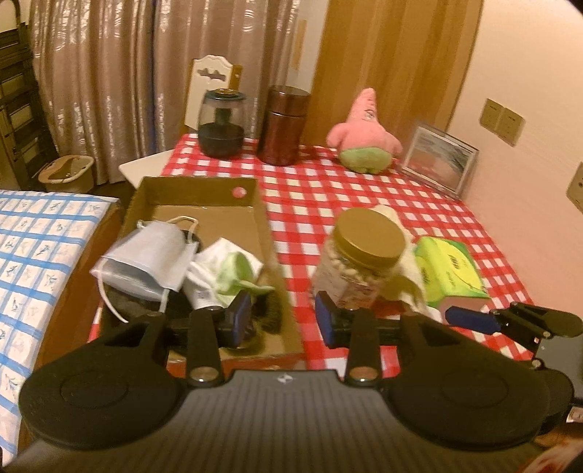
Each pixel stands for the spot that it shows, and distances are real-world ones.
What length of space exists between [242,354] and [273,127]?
0.528 m

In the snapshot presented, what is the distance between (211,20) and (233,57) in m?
0.274

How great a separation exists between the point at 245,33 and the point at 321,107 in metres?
0.933

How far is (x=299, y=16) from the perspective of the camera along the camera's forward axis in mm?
1045

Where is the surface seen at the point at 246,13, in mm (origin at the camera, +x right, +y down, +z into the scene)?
(-209, -1198, 1133)

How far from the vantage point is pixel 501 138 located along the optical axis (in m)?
0.555

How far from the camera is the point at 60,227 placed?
73.0 centimetres

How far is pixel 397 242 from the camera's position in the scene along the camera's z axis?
1.014ft

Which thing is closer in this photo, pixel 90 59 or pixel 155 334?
pixel 155 334

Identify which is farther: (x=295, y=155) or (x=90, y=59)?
(x=90, y=59)

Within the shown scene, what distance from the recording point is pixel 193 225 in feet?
1.517

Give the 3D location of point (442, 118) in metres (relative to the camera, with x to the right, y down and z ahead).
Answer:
(0.551, -0.390, 0.774)

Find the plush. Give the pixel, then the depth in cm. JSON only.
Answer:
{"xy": [364, 135], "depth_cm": 66.4}

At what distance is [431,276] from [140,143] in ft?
5.865

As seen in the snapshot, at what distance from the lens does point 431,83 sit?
691 mm

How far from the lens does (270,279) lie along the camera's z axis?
0.378 metres

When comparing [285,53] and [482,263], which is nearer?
[482,263]

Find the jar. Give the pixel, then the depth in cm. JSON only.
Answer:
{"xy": [359, 262], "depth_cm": 29.6}

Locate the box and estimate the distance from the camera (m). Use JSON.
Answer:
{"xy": [199, 189], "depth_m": 0.486}

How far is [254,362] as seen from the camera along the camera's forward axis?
247 millimetres
